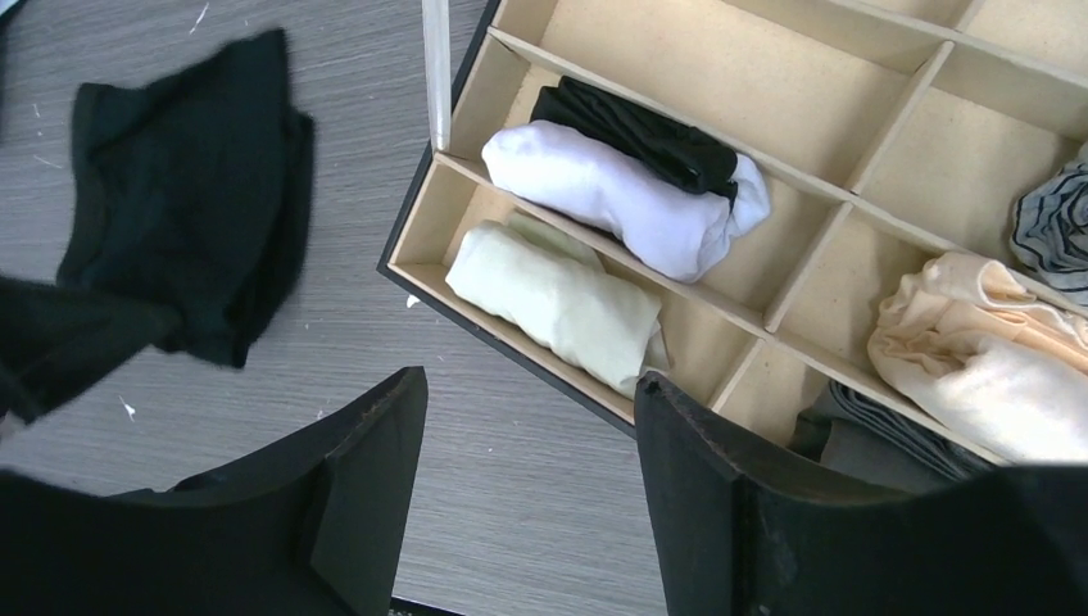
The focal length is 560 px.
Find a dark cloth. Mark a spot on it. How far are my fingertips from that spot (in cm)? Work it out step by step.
Where the fingertips would meet: pixel (526, 382), depth ≈ 14.9 cm
Dark cloth: pixel (190, 144), depth ≈ 35.6 cm
Forward = object depth - fingertip depth = 35.6 - 14.9 = 20.7 cm
Right of the fingertips ≈ -22.2 cm
Down from the fingertips ≈ -12.9 cm
Straight-line distance = √(forward² + right² + down²) = √(20.7² + (-22.2)² + (-12.9)²) = 33.0 cm
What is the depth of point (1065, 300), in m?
0.171
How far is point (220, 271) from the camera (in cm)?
34.0
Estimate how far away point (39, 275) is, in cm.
45.3
